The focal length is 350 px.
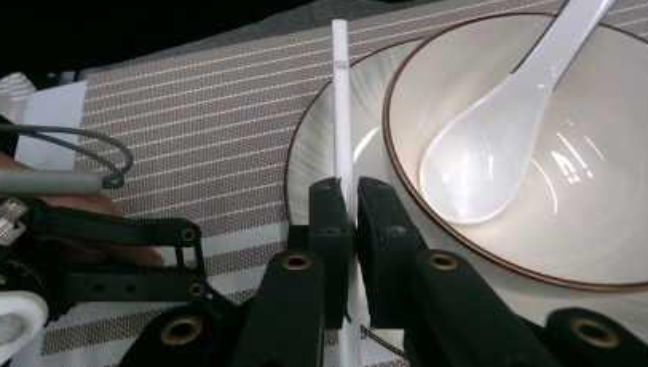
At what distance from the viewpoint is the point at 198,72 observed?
0.842 feet

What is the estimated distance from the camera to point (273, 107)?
0.23 m

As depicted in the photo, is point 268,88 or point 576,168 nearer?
point 576,168

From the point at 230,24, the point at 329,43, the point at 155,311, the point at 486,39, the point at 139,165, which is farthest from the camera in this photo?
the point at 230,24

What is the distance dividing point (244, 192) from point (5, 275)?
0.11 meters

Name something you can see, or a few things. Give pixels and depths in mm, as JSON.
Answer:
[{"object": "white brown-rimmed ceramic bowl", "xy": [589, 235], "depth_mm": 143}]

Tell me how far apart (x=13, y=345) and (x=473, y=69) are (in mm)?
203

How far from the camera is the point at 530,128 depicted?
0.496ft

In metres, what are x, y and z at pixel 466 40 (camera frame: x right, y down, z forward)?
(0.062, -0.062, 0.150)

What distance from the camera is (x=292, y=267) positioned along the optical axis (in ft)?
0.23

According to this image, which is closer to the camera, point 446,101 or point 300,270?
point 300,270

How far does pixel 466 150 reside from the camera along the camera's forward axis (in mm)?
160

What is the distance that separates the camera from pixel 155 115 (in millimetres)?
242

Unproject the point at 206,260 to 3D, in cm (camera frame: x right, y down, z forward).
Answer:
(-6.4, 4.2, 18.9)

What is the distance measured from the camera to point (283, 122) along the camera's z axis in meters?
0.23

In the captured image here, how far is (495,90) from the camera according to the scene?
15.4cm

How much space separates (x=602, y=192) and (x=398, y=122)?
9.2 cm

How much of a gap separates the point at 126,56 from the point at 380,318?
1.32 m
